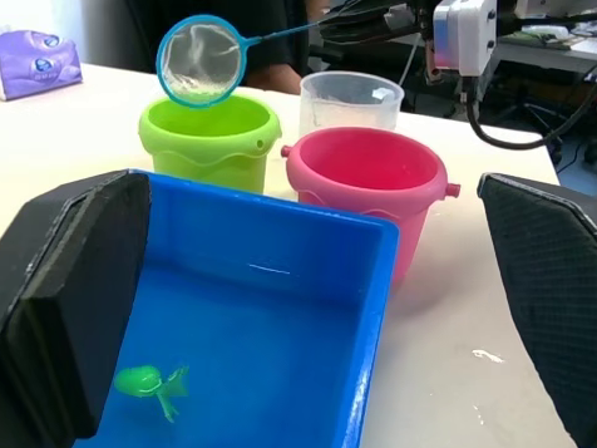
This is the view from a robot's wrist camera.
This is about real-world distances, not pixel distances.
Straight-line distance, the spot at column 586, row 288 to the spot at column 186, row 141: 32cm.
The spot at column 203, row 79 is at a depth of 38cm.
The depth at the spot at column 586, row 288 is 7cm.
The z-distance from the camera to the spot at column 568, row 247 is 7cm.
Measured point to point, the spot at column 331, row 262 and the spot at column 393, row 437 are 11cm apart.
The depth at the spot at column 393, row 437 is 26cm.
